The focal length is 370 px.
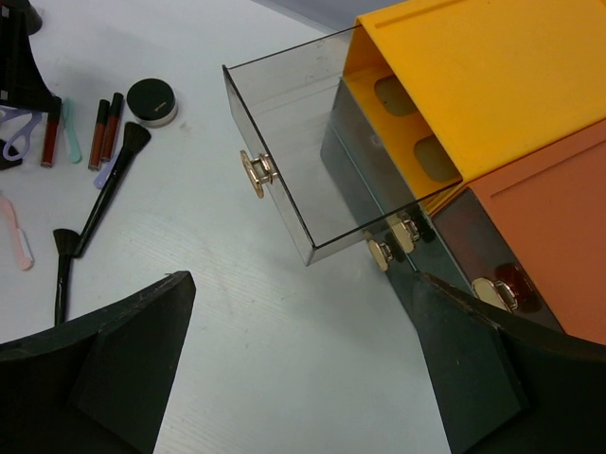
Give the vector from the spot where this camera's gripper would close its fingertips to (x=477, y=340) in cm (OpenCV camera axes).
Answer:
(4.3, 0.7, -5.9)

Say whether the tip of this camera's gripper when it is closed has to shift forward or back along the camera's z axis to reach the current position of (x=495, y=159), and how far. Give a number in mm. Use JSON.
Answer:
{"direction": "forward", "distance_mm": 119}

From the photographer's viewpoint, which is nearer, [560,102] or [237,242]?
[560,102]

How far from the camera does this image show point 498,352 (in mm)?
80

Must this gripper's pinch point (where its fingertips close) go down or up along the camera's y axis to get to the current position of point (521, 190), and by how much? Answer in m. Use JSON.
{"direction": "up", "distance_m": 0.046}

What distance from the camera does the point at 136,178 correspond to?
484 millimetres

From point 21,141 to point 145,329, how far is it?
1.703 ft

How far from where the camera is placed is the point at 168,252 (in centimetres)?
45.7

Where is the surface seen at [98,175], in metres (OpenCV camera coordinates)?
(-0.260, -0.065, 0.478)

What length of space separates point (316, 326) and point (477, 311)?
0.364 m

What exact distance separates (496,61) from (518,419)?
0.309 metres

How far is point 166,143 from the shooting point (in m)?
0.504

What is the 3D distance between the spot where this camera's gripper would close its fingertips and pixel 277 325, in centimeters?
31.0

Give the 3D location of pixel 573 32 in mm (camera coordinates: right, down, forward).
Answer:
(235, -166, 317)

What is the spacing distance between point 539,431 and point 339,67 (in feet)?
1.105

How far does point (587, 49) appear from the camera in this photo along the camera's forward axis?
1.023 feet

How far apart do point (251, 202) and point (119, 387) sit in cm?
40.5

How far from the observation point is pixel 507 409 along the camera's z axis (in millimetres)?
77

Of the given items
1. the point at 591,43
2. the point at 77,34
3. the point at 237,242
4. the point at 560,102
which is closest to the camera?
the point at 560,102

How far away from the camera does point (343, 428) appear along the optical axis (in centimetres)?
41.2

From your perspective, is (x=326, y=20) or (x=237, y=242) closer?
(x=237, y=242)

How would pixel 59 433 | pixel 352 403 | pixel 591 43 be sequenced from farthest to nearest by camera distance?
pixel 352 403, pixel 591 43, pixel 59 433

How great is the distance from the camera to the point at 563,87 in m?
0.296

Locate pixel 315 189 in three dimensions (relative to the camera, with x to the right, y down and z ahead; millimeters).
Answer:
(22, -48, 503)

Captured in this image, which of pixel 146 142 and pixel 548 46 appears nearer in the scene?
pixel 548 46

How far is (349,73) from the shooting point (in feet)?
1.190

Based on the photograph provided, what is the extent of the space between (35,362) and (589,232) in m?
0.316
